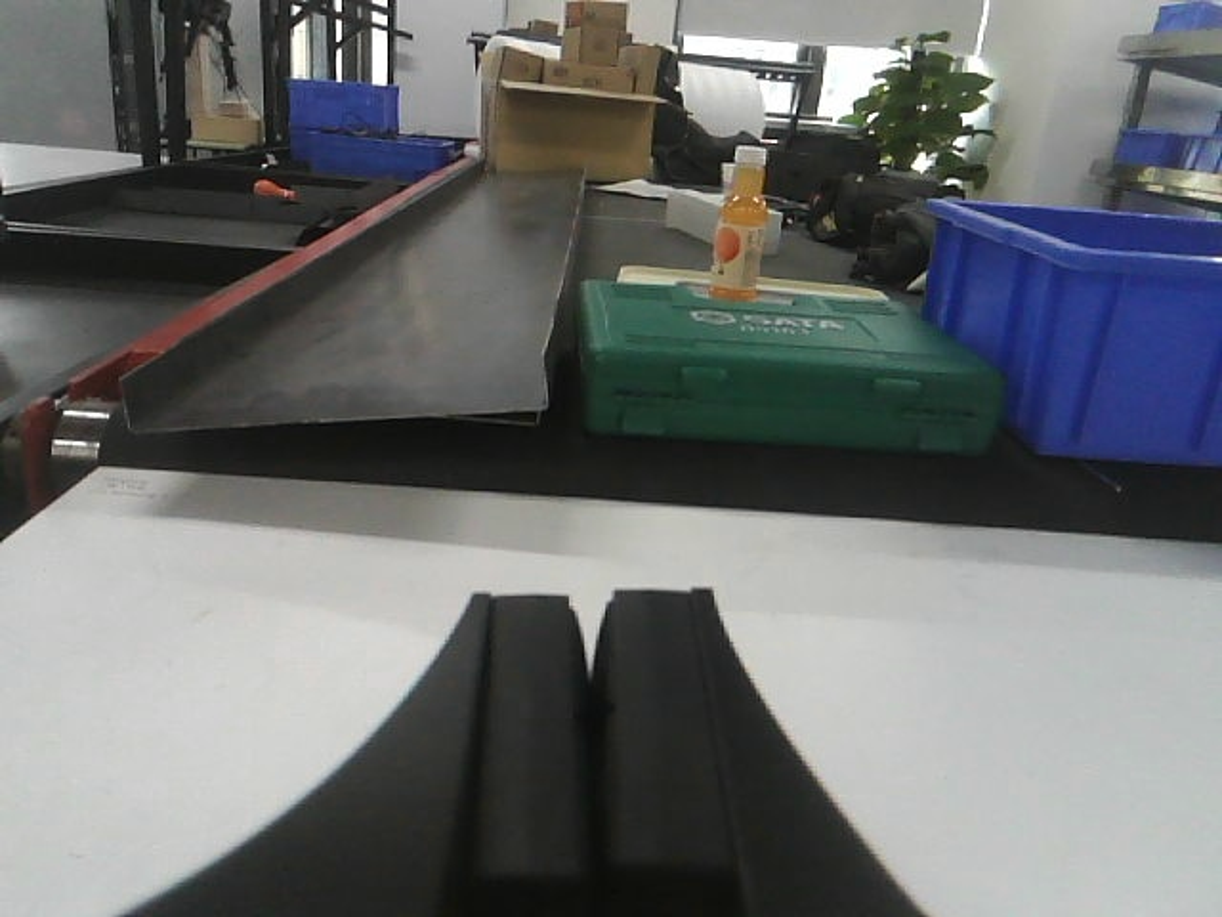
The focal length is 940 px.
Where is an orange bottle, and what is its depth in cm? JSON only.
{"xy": [743, 226], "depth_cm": 118.2}
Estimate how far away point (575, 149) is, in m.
2.647
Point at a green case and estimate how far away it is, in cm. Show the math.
Pixel: (783, 379)
Edge pixels: (582, 355), (1003, 385)
Span in the image = sqrt((1003 - 582)**2 + (385 - 355)**2) = 422 px
Real span ~ 33.9 cm
Distance from the camera = focal length * real span / span in the image = 940 * 33.9 / 422 = 75.5 cm
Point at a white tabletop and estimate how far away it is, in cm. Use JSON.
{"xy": [251, 631], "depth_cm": 52.8}
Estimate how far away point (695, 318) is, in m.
0.851
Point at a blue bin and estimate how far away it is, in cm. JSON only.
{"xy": [1087, 325], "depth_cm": 74.8}
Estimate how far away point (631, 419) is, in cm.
75.0
